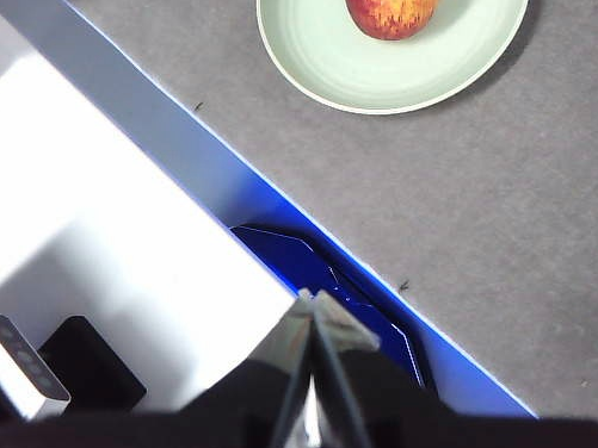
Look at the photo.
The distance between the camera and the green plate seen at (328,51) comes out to 421 millimeters.
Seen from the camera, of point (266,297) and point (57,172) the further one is point (57,172).
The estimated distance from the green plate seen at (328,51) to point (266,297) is 198 millimeters.
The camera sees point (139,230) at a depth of 439 millimeters.
